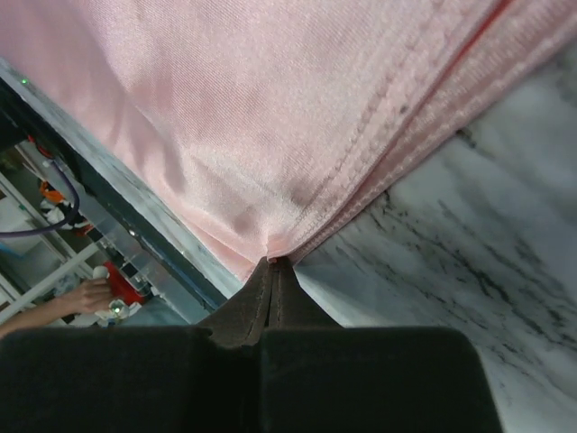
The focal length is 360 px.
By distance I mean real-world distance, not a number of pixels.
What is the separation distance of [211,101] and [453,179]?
0.070 meters

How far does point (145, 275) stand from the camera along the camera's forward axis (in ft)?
2.478

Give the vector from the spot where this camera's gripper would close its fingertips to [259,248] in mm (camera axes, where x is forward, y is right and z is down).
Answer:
(0, -7, -7)

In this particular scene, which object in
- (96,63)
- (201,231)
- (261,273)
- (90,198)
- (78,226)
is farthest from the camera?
(78,226)

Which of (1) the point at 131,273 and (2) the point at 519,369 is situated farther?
(1) the point at 131,273

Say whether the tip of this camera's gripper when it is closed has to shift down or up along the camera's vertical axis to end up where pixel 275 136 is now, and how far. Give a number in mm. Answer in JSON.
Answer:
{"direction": "up", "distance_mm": 41}

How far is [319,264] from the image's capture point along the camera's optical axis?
13.2cm

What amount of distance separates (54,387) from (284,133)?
71 millimetres

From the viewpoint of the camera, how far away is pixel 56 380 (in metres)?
0.031

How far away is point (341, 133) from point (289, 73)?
0.017 m

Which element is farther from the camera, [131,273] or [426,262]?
[131,273]

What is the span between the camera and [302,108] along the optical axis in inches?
3.12

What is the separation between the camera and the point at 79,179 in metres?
0.401

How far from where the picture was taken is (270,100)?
0.085m

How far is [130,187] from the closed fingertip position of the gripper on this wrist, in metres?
0.176

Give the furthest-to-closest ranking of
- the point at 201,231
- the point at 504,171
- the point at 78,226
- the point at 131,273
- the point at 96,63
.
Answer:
the point at 78,226
the point at 131,273
the point at 201,231
the point at 96,63
the point at 504,171

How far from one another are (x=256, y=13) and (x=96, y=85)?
0.124 metres

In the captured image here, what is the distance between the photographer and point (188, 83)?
10.5 cm

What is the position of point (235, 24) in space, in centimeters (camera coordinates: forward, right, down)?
(7.6, -1.2, -4.2)

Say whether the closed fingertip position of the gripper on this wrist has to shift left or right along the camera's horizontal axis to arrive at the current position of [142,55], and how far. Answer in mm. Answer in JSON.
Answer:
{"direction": "left", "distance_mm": 42}

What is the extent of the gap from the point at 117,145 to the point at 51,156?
291 millimetres

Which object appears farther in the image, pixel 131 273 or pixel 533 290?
pixel 131 273

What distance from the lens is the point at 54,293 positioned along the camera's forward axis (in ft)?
6.332

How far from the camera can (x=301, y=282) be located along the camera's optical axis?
0.156 meters

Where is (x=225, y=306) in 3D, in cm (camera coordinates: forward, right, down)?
(9.4, -1.7, 2.3)

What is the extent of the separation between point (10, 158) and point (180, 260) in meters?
2.465

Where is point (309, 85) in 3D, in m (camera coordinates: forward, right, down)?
(0.073, 0.004, -0.028)
